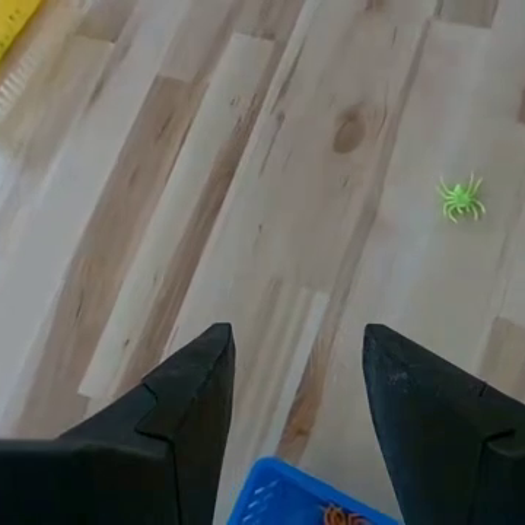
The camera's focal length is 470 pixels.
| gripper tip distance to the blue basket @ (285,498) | 7.5in |
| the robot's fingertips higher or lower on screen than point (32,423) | higher |
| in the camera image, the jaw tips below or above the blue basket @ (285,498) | above |
